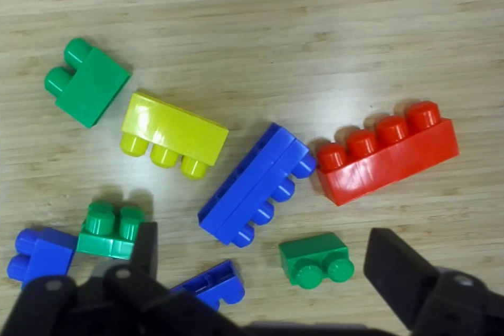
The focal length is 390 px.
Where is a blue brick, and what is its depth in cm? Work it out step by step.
Pixel: (46, 247)
Endpoints: (17, 252), (69, 267)
Size in pixels = √((69 − 17)² + (267 − 252)²) = 54 px
Real size ≈ 5.5 cm
Distance from the camera = focal length × real size ÷ size in pixels = 390 × 5.5 ÷ 54 = 39.7 cm
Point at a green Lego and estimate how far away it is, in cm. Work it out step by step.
Pixel: (86, 90)
Endpoints: (63, 109), (104, 53)
Size in pixels = √((104 − 63)² + (109 − 53)²) = 69 px
Real size ≈ 6.2 cm
Distance from the camera = focal length × real size ÷ size in pixels = 390 × 6.2 ÷ 69 = 35.0 cm
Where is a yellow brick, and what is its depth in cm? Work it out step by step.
Pixel: (184, 135)
Endpoints: (124, 119), (217, 156)
Size in pixels = √((217 − 124)² + (156 − 119)²) = 100 px
Real size ≈ 9.4 cm
Distance from the camera = focal length × real size ÷ size in pixels = 390 × 9.4 ÷ 100 = 36.7 cm
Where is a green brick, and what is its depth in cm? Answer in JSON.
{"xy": [107, 236], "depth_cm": 35.6}
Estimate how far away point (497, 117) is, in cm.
40.4
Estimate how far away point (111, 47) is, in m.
0.365
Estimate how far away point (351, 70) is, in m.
0.383
